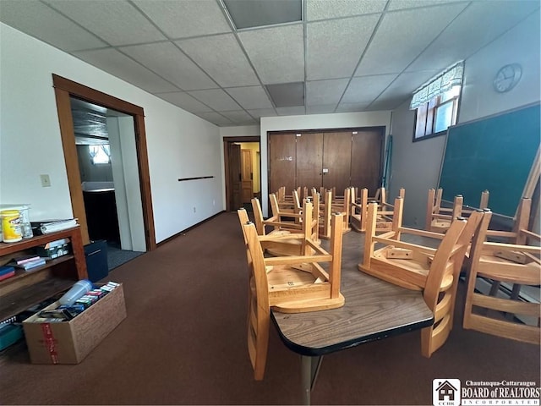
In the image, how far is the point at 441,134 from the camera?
2742mm

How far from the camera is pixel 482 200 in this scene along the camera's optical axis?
1.84m

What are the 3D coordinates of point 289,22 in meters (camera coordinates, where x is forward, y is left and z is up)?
(1.65, -0.15, 1.46)

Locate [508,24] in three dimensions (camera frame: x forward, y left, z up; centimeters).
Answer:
(172, -201, 151)

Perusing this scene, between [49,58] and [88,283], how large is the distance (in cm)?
207

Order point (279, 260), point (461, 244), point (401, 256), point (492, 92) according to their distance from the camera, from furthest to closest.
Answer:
point (492, 92) > point (401, 256) > point (461, 244) > point (279, 260)

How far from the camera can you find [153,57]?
2.12 m

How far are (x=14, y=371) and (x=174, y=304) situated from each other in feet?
3.05

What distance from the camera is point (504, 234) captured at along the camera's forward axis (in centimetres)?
145

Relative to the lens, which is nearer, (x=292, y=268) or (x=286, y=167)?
(x=292, y=268)

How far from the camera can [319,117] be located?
458 centimetres

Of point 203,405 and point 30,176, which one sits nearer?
point 203,405

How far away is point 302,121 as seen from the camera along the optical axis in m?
4.66

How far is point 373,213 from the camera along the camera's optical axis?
1.13 m

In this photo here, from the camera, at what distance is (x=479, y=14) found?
161 cm

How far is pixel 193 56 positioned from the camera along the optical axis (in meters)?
2.11

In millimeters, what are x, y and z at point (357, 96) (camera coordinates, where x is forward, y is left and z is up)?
(3396, -1441, 1779)

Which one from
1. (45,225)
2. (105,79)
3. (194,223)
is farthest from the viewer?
(194,223)

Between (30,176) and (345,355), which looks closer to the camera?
(345,355)

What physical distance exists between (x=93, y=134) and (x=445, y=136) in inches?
286

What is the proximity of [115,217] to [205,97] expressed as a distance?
101 inches

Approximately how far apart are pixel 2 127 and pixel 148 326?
75.4 inches

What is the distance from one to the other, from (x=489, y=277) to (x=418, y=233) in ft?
1.50
